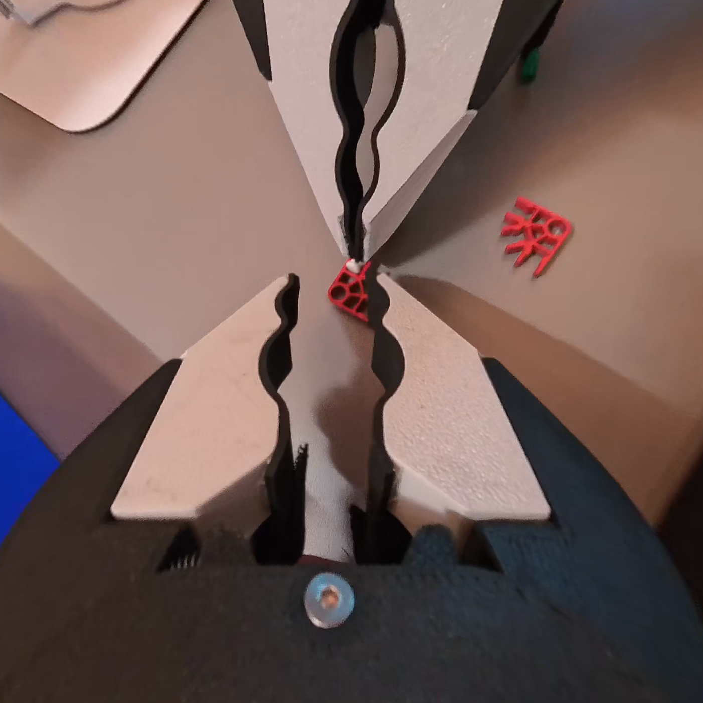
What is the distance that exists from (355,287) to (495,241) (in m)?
0.06

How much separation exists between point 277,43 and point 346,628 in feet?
0.42

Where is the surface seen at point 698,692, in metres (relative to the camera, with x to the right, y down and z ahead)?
(0.038, 0.037, 0.050)

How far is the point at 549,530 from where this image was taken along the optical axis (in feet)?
0.21

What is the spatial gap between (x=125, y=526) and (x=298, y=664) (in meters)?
0.03

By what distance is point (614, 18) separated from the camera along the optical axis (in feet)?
0.55

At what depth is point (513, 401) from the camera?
8.5 cm

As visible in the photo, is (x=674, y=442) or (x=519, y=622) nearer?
(x=519, y=622)

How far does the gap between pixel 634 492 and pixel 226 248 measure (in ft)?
0.60

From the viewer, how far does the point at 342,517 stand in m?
0.16

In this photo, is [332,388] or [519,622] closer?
[519,622]

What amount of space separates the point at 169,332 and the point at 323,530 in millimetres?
109

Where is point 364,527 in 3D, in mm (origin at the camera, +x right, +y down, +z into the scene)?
(4, 63, 154)

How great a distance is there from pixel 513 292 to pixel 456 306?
0.02 meters

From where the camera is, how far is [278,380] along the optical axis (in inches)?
4.24

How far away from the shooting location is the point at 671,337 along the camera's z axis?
146 millimetres

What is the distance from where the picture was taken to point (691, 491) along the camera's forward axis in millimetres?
135

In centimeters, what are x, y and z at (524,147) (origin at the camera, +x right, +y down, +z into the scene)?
(7.3, -8.7, 16.7)

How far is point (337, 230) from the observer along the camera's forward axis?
0.455 feet

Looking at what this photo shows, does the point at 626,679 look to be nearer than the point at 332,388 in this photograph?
Yes

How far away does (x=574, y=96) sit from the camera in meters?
0.17
